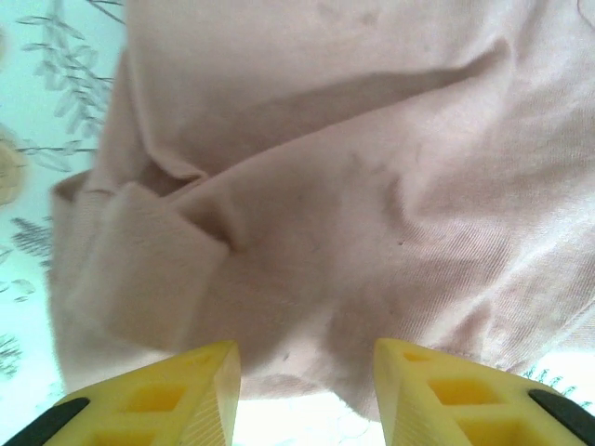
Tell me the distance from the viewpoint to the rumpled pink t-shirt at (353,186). The rumpled pink t-shirt at (353,186) has a depth from the camera of 11.4 cm.
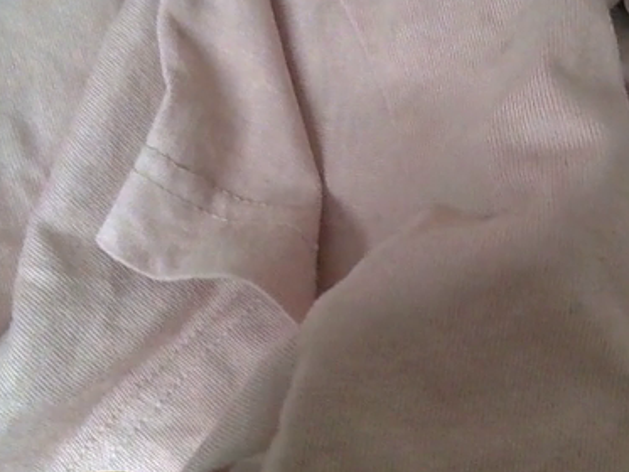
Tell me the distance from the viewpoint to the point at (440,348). The point at (440,348) has a depth from the camera of 9.8 cm.
